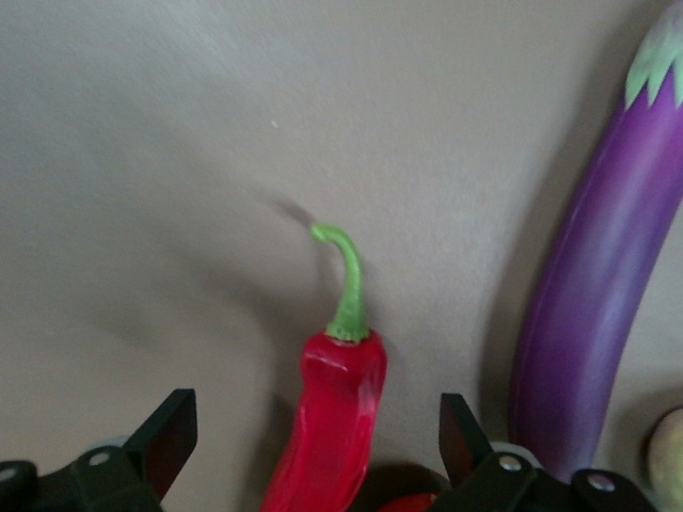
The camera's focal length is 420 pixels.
Question: How much left-right adjustment before the fingers are lined up with the eggplant (cm)? No need to be exact.
Answer: Right by 11 cm.

Question: How far off are the gripper fingertips from the red chili pepper at (321, 468) (cm)? No need to be exact.
Answer: 2 cm.

Question: From the gripper's perspective, how far above or below its aim is the eggplant (cm)? No need to be exact.
Answer: Up by 7 cm.

Question: Tell me the distance from the camera to the eggplant. In cm, please. No need to be exact.
Answer: 16 cm.

